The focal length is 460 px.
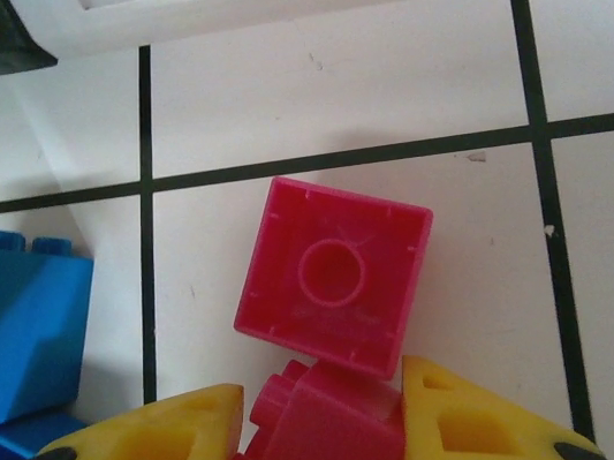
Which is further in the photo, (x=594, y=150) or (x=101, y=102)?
(x=101, y=102)

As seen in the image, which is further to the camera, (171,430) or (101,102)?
(101,102)

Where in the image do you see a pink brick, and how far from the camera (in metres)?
[326,439], 0.072 metres

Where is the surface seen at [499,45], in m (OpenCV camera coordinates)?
(0.045, -0.043, 0.107)

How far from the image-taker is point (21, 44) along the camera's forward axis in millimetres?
101

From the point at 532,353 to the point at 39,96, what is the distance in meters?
0.153

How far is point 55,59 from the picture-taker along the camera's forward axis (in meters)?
0.107

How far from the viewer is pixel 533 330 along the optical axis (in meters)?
0.098

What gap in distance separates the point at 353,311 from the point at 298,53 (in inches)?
2.78

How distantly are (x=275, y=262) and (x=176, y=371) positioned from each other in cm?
4.8

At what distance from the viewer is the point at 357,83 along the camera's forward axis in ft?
0.374

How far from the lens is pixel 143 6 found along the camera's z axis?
0.092 m

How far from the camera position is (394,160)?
0.109m

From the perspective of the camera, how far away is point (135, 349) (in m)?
0.120

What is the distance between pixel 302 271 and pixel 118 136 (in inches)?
2.98

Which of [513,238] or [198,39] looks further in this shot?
[198,39]

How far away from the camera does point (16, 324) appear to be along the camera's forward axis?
102 mm

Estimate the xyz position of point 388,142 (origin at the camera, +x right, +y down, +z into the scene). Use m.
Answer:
(0.020, -0.021, 0.110)
